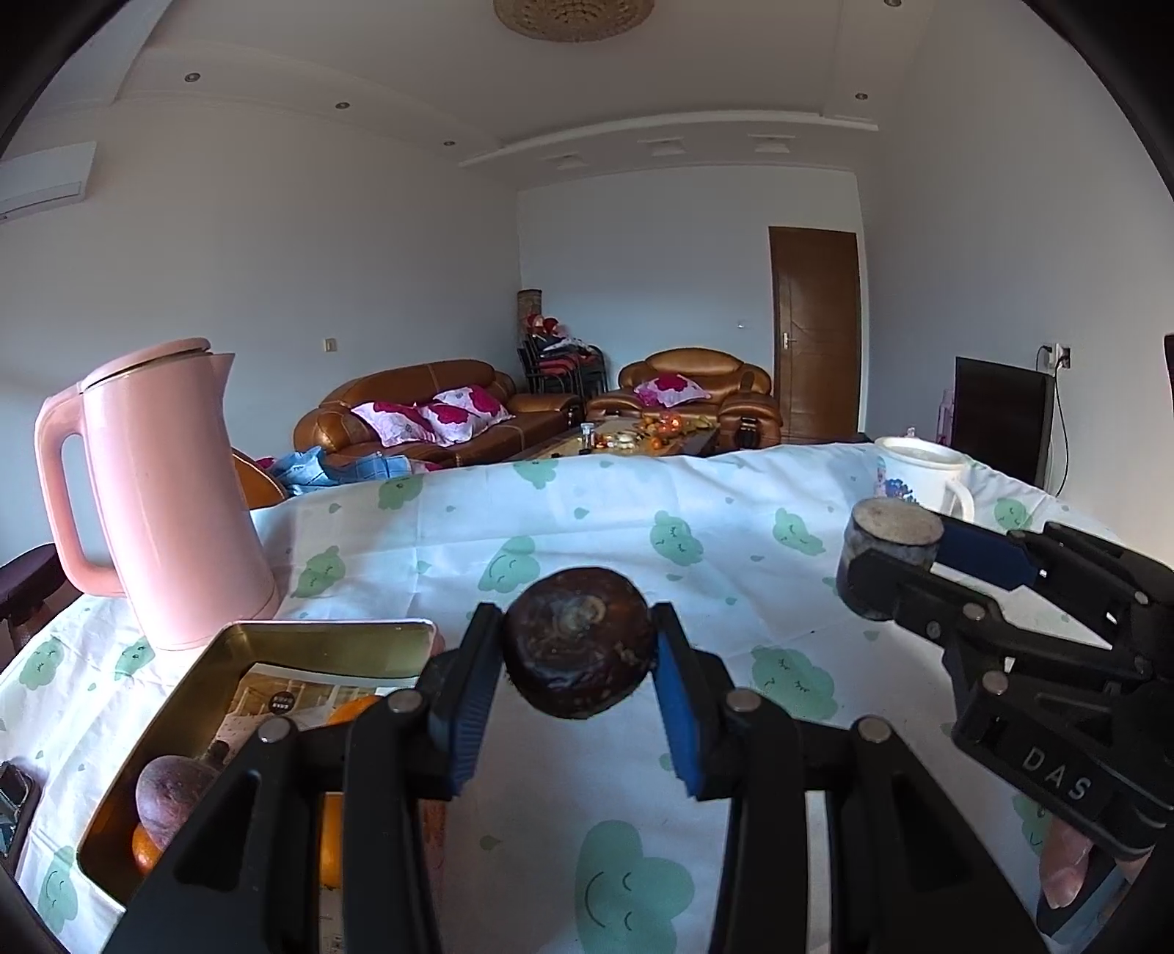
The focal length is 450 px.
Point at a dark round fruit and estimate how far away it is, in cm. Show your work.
Location: (580, 641)
Endpoints: (507, 672), (648, 613)
Span in the image = √((648 - 507)² + (672 - 613)²) = 153 px
Actual span ≈ 3.7 cm
Depth = focal length · actual span / span in the image = 450 · 3.7 / 153 = 10.9 cm
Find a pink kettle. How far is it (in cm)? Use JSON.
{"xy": [193, 571], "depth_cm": 23.1}
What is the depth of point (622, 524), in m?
0.40
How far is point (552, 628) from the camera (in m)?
0.10
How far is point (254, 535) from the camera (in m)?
0.30
